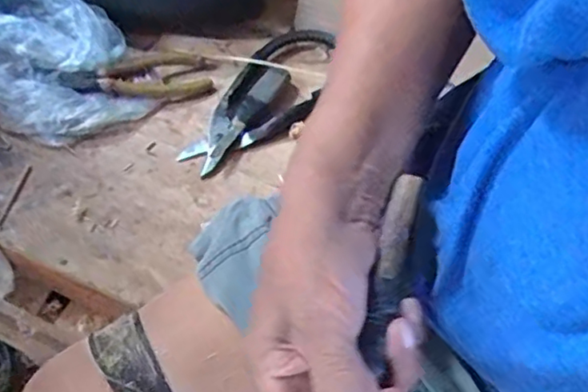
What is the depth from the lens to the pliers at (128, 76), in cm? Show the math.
Edges: (58, 76), (210, 77)
True span across the line of sight: about 15.2 cm
Span in the image = sqrt((210 - 58)^2 + (77 - 76)^2) = 152 px
Focal length: about 580 px
Depth = focal length * true span / span in the image = 580 * 15.2 / 152 = 58.0 cm
